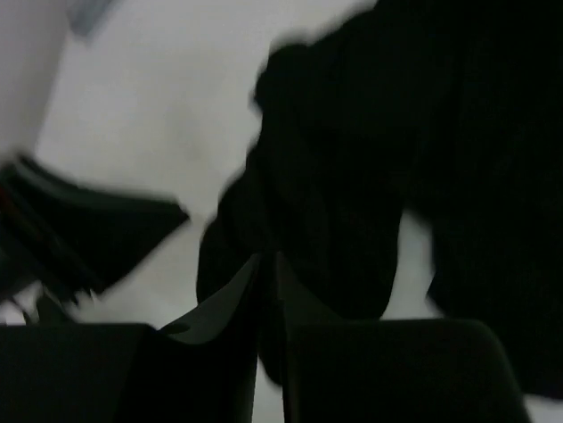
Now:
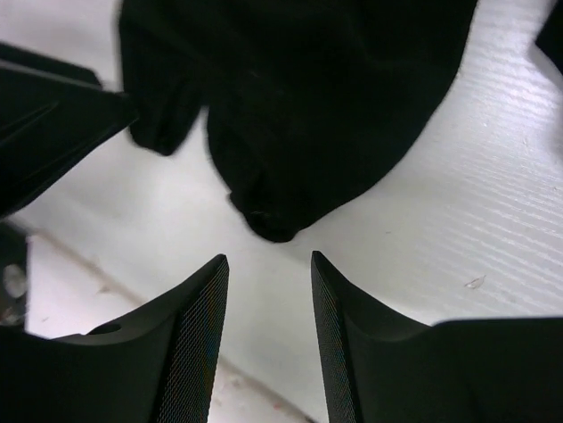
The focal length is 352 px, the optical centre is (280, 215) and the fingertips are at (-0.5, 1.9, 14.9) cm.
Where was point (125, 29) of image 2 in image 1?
[204, 251]
